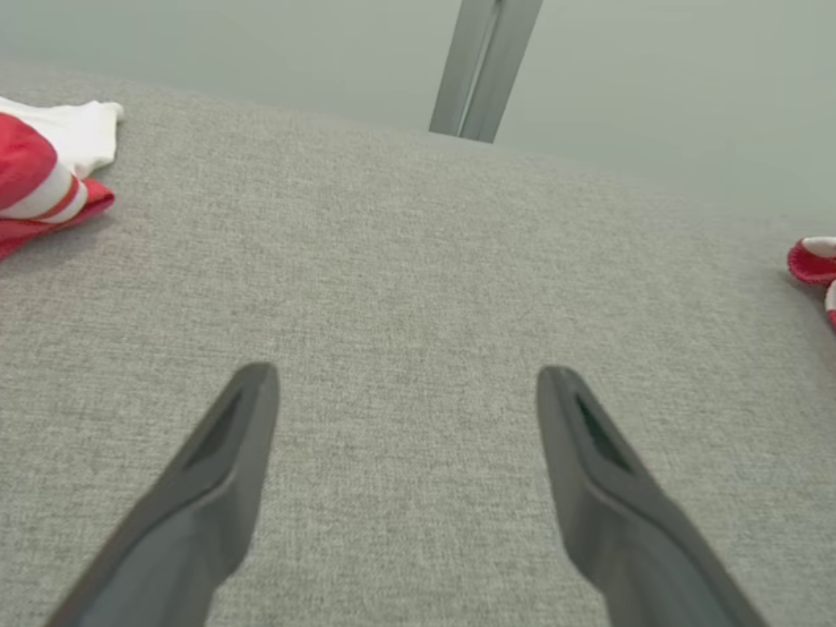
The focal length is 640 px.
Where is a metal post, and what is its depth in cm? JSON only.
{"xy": [509, 20], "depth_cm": 63.3}
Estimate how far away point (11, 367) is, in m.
0.180
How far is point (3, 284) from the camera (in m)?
0.203
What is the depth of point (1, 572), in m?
0.141
